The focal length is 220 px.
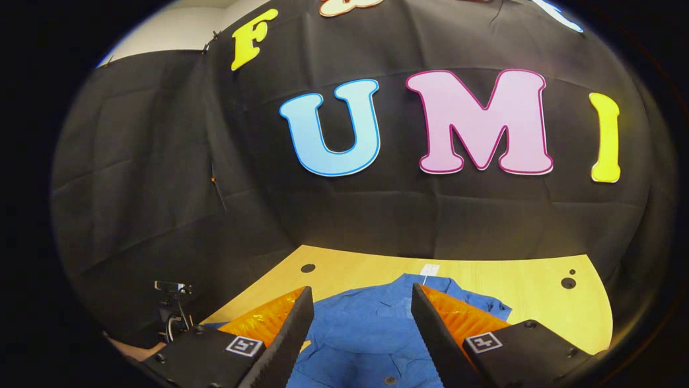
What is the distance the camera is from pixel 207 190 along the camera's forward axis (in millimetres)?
804

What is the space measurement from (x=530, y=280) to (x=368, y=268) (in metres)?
0.51

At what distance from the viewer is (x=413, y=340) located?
0.31 metres

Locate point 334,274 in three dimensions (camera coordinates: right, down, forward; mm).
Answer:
(-35, 292, 635)

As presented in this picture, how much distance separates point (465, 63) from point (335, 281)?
0.77 m

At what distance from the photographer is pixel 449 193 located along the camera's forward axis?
51.1 cm

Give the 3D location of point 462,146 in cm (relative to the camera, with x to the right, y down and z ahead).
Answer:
(28.4, -13.6, 44.7)

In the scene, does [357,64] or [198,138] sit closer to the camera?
[357,64]

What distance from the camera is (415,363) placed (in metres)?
0.25

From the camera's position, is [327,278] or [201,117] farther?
[201,117]

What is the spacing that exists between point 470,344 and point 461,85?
1.769 feet

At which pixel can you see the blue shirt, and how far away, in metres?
[361, 340], 0.348 metres

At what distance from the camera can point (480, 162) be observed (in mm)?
439

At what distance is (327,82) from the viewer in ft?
1.77

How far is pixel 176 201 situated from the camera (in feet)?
2.36

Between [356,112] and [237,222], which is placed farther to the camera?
[237,222]

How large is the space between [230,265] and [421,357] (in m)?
0.95

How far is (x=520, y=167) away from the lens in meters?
0.39
